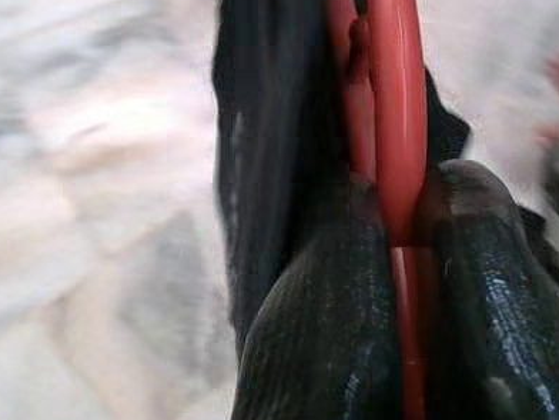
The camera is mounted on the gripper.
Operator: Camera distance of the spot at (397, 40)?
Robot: 8.5 centimetres
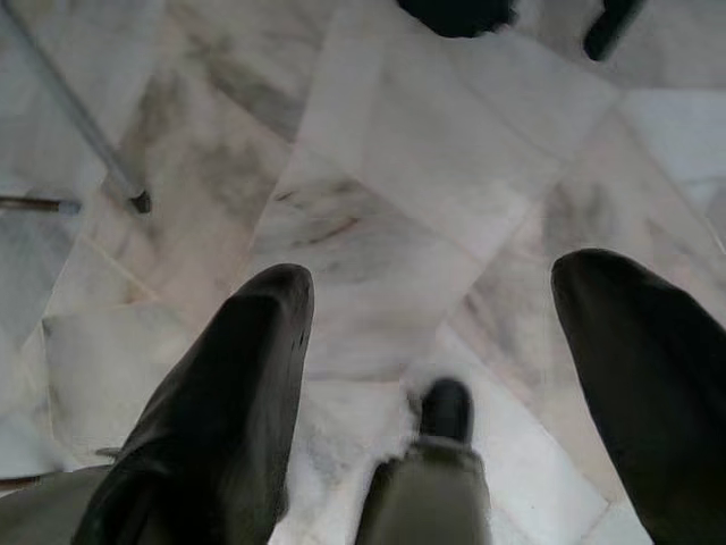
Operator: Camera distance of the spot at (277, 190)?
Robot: 72.9 centimetres
